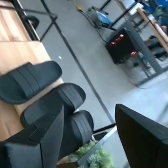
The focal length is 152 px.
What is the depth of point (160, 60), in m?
3.078
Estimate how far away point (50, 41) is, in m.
2.091
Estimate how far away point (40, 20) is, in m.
2.187
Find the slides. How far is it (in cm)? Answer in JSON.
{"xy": [25, 81], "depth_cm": 40.2}
